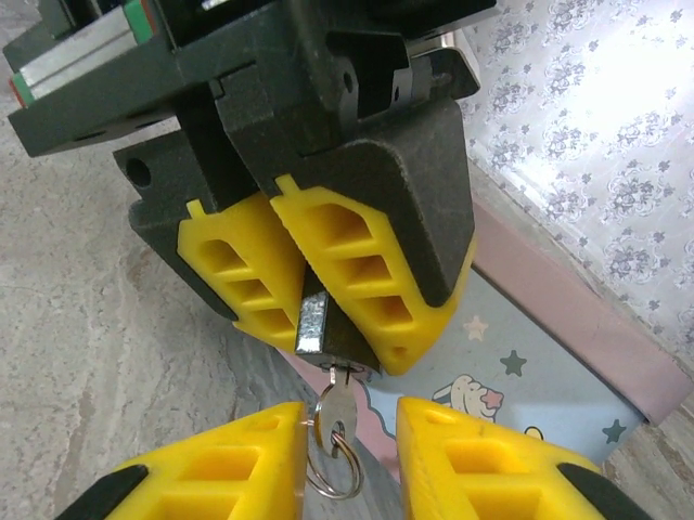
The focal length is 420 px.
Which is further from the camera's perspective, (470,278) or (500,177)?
(500,177)

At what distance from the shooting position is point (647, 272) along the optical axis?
1.750 feet

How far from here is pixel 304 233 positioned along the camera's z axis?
7.9 centimetres

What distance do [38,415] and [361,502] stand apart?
132mm

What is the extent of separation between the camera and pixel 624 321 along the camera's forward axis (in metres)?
0.11

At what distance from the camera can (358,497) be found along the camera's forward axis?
186mm

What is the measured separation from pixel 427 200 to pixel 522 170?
2.058ft

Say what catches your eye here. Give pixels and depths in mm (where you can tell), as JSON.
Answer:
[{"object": "wire ring", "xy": [337, 472]}, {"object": "small silver key", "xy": [338, 407], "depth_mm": 101}, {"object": "padlock", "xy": [312, 321], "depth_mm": 94}]

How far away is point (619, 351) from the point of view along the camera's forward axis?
0.355ft

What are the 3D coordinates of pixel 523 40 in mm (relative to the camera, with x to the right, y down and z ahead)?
(259, -326, 621)

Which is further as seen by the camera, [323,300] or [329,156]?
[323,300]

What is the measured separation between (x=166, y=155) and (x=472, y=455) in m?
0.08

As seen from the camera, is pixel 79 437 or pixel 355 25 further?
pixel 79 437

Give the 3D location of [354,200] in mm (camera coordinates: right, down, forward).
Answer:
(1, -10, 71)

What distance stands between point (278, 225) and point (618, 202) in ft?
1.95

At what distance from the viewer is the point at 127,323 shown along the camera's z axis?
0.631 ft

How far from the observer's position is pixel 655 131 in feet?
1.70

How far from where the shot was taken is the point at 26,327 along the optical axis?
0.17 m
